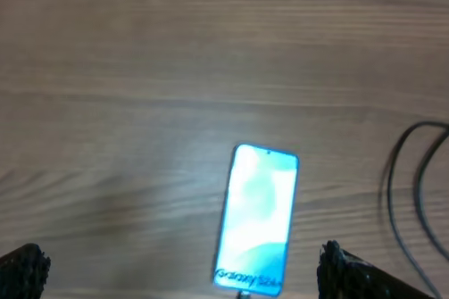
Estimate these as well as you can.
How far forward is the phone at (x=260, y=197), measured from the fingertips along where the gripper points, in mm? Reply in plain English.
In the gripper's forward direction, the gap from the tips to the phone at (x=260, y=197) measures 202 mm.

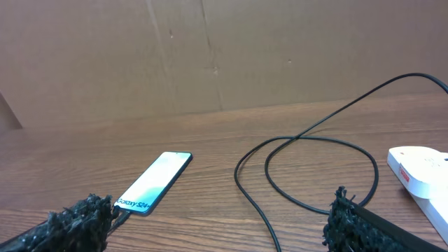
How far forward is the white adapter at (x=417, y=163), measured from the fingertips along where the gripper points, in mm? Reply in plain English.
In the gripper's forward direction, the gap from the tips to the white adapter at (x=417, y=163) measures 158 mm.

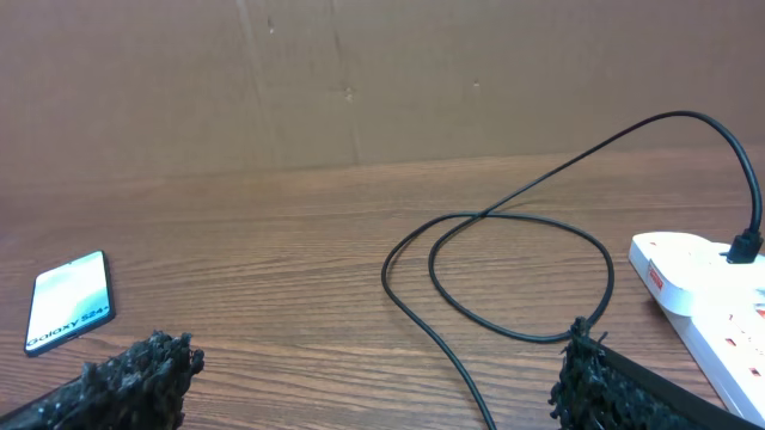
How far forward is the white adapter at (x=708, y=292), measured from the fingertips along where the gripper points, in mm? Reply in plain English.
In the gripper's forward direction, the gap from the tips to the white adapter at (x=708, y=292) measures 142 mm.

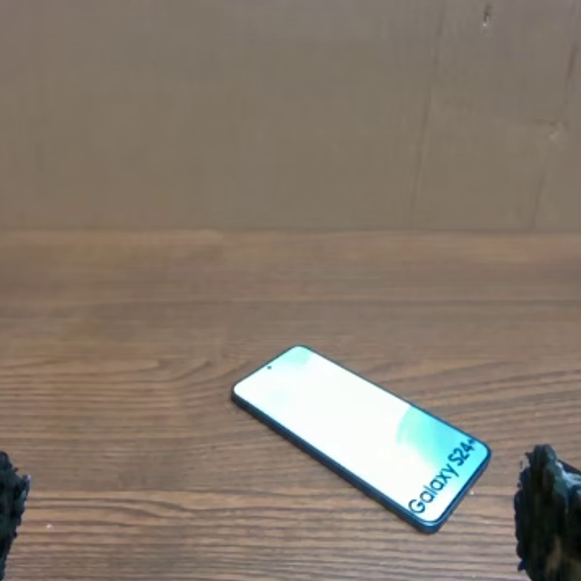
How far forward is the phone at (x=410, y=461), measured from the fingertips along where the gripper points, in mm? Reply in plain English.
In the gripper's forward direction, the gap from the tips to the phone at (x=410, y=461) measures 167 mm.

